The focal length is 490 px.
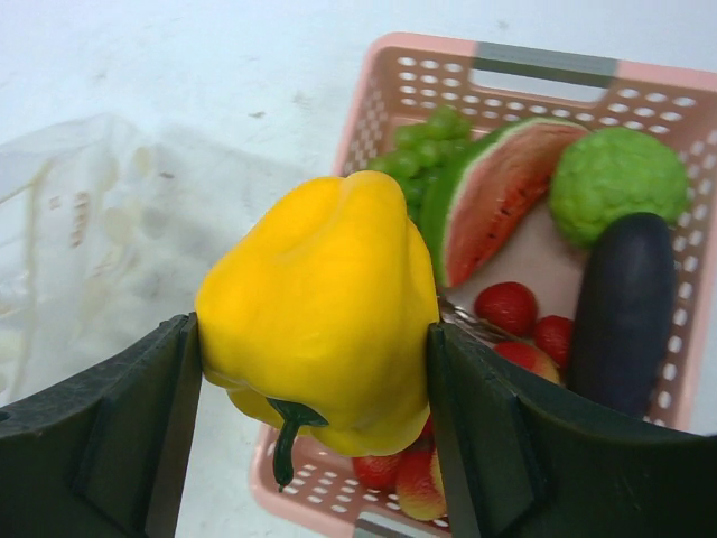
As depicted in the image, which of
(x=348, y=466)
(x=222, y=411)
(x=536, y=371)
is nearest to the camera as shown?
(x=536, y=371)

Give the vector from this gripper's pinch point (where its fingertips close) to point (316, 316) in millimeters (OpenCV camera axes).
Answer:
(4, -7, -34)

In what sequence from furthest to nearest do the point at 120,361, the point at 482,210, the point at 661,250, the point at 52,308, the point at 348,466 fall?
the point at 52,308, the point at 348,466, the point at 482,210, the point at 661,250, the point at 120,361

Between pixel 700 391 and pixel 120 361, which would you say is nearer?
pixel 120 361

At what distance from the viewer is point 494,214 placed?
0.313 meters

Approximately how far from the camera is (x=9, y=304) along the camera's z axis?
401 mm

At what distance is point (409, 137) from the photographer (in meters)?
0.329

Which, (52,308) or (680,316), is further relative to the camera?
(52,308)

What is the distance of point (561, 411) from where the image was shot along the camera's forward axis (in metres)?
0.079

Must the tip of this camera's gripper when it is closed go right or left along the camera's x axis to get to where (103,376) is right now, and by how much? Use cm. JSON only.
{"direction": "left", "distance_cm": 3.6}

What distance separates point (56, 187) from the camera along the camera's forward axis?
0.414m

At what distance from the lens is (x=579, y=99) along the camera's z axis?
0.315m

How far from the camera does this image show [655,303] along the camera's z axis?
0.249m

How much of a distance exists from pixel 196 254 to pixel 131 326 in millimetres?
79

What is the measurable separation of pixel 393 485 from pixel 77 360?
273mm

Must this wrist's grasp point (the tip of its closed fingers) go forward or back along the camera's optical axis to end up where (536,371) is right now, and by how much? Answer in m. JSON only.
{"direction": "forward", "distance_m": 0.122}

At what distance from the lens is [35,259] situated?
0.405 metres

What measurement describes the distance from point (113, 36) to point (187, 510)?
1.367 ft

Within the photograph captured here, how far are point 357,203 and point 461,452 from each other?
0.070m

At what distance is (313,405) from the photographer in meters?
0.118

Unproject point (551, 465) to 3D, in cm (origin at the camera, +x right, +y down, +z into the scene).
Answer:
(2.8, 2.8, 7.2)

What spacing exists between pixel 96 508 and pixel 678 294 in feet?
0.981

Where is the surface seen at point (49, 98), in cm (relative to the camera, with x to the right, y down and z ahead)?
(-28.8, -16.0, 43.1)

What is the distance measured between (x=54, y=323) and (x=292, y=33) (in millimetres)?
319

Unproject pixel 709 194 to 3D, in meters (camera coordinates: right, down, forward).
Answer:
(0.190, -0.040, 0.275)

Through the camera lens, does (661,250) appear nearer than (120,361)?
No

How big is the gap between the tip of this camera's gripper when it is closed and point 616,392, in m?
0.186
